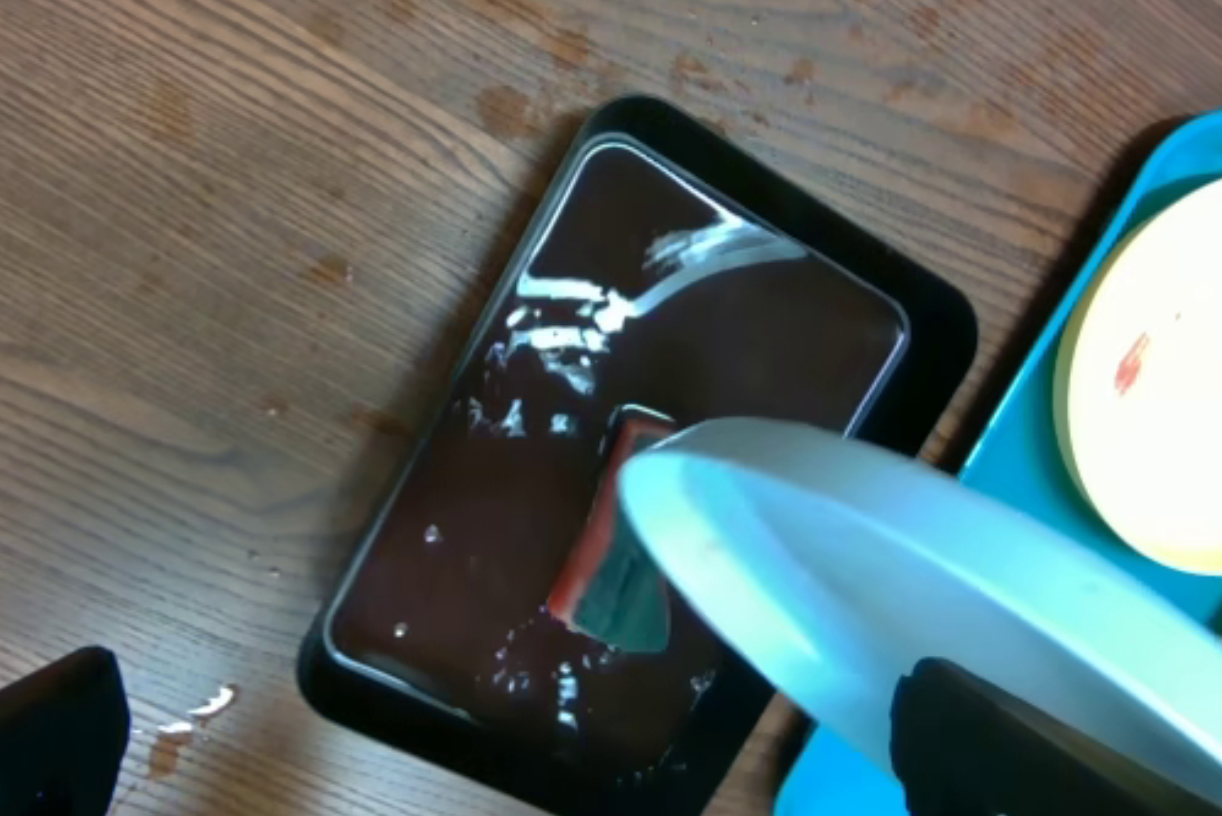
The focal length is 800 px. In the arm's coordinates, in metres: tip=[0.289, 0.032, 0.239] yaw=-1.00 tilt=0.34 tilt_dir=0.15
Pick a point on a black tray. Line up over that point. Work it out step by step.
Black tray: at (642, 814)
Where the gripper would land: (428, 408)
Offset right in the picture ≈ 0.094 m
Offset up in the picture ≈ -0.185 m
Picture right, in the arm's axes = (cos(yaw), sin(yaw)) = (cos(-1.00), sin(-1.00)) = (0.540, -0.841)
Picture up, in the arm's axes = (-sin(yaw), cos(yaw)) = (0.841, 0.540)
Move = offset right × picture right + offset up × picture up = 0.094 × (0.540, -0.841) + (-0.185) × (0.841, 0.540) = (-0.105, -0.179) m
New position = tip + move = (0.289, 0.032) + (-0.105, -0.179) = (0.184, -0.147) m
Length of the move = √((-0.105)² + (-0.179)²) = 0.208 m
Lined up to begin with (within 0.02 m)? 0.208 ≥ 0.02, so no
